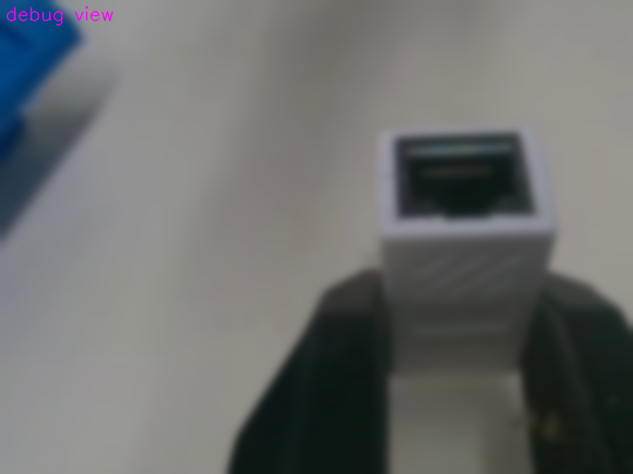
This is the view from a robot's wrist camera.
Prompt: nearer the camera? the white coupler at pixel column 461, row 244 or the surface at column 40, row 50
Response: The white coupler at pixel column 461, row 244.

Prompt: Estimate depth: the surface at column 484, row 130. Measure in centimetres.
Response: 8.1 centimeters.

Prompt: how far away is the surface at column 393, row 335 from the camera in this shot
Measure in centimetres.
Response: 9.0 centimeters.

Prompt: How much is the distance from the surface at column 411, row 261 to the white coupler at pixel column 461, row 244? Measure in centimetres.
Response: 0.7 centimeters.

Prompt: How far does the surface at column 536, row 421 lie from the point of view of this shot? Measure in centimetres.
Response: 8.3 centimeters.

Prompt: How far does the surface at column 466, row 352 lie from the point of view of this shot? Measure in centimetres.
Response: 9.2 centimeters.

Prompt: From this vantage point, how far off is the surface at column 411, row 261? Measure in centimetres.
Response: 7.9 centimeters.

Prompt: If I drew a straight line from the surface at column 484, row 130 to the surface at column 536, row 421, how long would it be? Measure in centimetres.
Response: 3.9 centimeters.

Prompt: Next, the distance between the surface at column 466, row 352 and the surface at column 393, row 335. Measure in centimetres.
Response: 1.1 centimeters.

